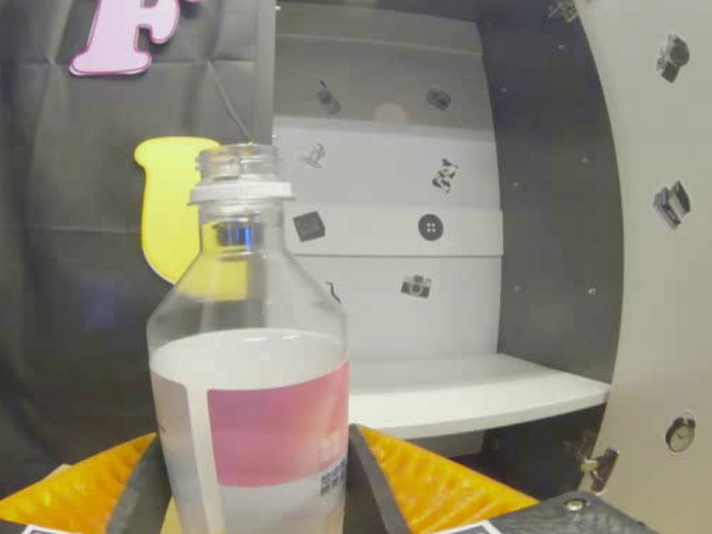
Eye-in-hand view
Seen from the camera, point (x=569, y=187) lies further off than point (x=344, y=468) by about 378 millimetres.
Point (x=142, y=30) lies at roughly 769 millimetres from the camera.
Measured from the camera, point (x=13, y=144) is 662 millimetres away.
Taking point (x=214, y=311) as the reference, point (x=80, y=404) is farther away by 597 millimetres.
From the viewpoint of this photo, point (x=89, y=352) is 707 millimetres away.
